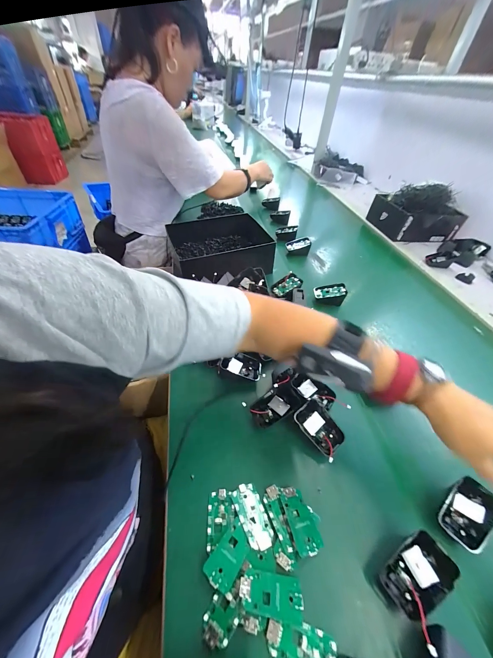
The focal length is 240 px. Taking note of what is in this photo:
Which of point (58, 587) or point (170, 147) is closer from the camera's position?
point (58, 587)

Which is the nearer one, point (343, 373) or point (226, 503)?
point (343, 373)

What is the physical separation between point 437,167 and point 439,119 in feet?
0.585

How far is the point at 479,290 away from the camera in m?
0.656

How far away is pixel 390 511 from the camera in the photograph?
32.7 centimetres

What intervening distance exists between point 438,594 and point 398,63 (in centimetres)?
183.8

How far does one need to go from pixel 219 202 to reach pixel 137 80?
0.392m

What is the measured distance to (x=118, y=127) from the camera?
0.744m

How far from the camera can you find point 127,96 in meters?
0.684

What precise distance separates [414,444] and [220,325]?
36.0 cm

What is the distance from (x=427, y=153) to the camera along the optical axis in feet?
3.722

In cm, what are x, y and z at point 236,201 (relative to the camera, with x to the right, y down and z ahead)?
(-4.3, -49.7, 95.4)

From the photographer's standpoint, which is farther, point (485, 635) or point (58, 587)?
point (485, 635)

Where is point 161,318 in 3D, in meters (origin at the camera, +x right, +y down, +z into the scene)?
(-0.073, -0.008, 0.205)

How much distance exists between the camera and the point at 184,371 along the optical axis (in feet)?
1.370

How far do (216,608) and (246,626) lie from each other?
3.2 centimetres

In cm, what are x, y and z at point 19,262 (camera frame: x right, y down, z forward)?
(-13.2, -3.8, 14.1)

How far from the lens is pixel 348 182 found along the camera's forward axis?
1.269m

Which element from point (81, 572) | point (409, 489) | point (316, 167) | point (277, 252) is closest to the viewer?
point (81, 572)

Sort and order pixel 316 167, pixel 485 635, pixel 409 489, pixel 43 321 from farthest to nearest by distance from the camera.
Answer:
1. pixel 316 167
2. pixel 409 489
3. pixel 485 635
4. pixel 43 321

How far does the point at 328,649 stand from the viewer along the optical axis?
0.217 meters

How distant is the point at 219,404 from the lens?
404mm

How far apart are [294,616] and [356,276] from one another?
1.090m
